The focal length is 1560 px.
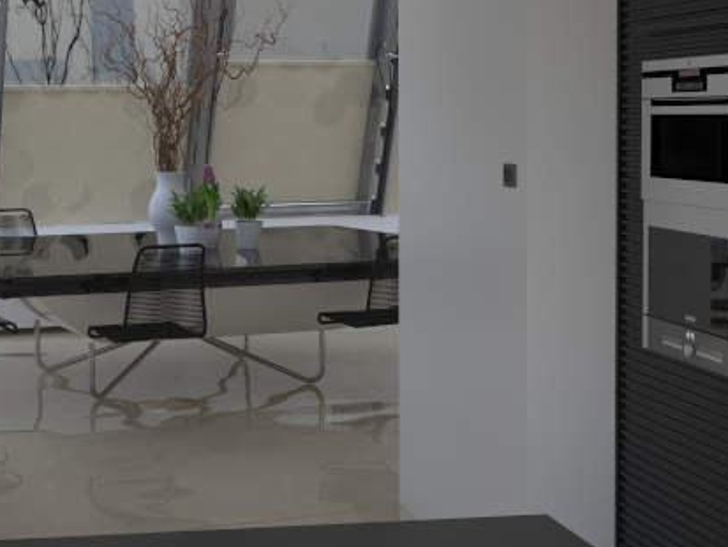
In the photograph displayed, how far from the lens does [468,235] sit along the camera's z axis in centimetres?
521

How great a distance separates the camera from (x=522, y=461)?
474 centimetres

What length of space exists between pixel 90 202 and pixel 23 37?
4.39ft

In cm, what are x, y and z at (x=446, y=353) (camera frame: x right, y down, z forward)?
(28, 28, 550)

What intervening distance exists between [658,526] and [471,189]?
126cm

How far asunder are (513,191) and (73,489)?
8.28ft

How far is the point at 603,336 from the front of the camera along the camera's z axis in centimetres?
473

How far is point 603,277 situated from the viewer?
471cm

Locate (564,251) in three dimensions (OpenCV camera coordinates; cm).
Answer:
(58, -7, 467)

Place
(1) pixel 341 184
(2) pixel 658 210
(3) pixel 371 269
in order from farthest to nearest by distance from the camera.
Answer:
(1) pixel 341 184 → (3) pixel 371 269 → (2) pixel 658 210

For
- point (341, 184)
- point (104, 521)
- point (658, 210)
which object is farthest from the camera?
point (341, 184)

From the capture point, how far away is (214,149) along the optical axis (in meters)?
11.6

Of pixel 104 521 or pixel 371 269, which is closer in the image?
pixel 104 521

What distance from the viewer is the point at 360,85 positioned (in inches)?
470

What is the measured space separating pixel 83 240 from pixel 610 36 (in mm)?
5342

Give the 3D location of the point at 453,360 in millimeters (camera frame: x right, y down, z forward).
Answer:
(302, 295, 5418)

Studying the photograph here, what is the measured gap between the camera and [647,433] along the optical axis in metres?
4.55

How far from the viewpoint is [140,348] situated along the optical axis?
10.1 m

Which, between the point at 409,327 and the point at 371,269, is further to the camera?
the point at 371,269

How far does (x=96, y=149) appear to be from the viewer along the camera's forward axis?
36.7 ft

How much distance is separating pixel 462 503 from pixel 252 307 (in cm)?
314

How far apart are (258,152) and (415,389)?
6.08 meters
